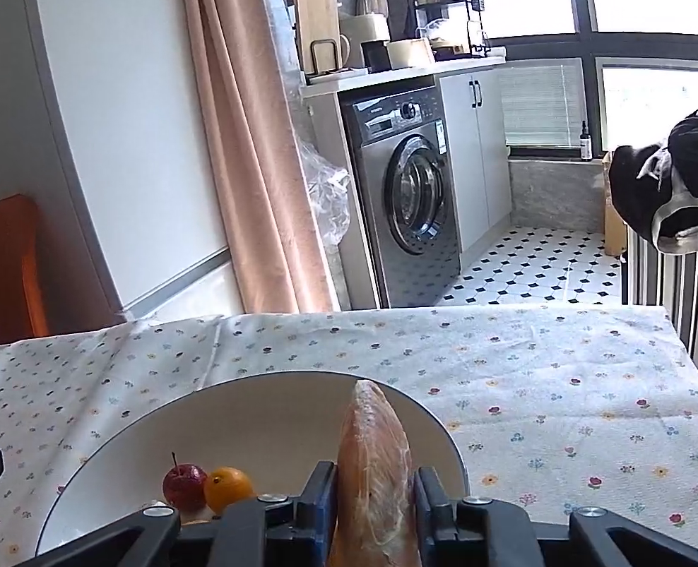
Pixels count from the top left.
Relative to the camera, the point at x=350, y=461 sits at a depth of 12 centimetres.
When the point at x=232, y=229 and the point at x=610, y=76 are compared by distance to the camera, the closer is the point at x=232, y=229.
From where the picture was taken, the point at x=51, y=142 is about 93 centimetres away.
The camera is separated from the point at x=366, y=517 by 11 centimetres.
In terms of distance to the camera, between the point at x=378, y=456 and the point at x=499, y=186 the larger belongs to the point at x=499, y=186.
